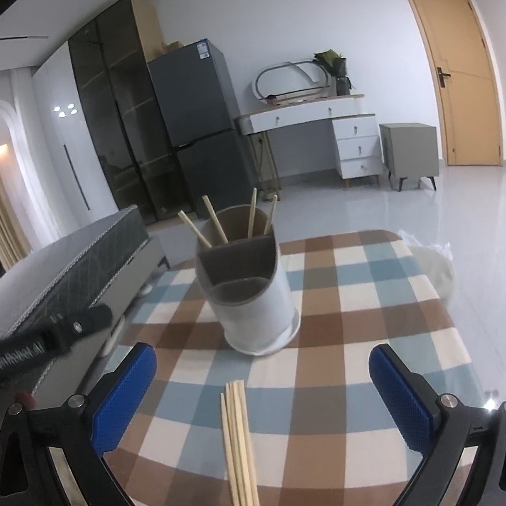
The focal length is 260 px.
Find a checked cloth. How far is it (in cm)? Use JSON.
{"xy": [332, 455], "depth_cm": 20.8}
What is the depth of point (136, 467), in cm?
22.5
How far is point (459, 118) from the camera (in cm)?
165.4
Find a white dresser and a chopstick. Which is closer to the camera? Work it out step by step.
White dresser: at (357, 134), depth ≈ 160.6 cm
Chopstick: at (203, 240), depth ≈ 34.1 cm
Comparison: 34.1 < 160.6
Closer to the camera: chopstick
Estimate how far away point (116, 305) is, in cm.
93.6
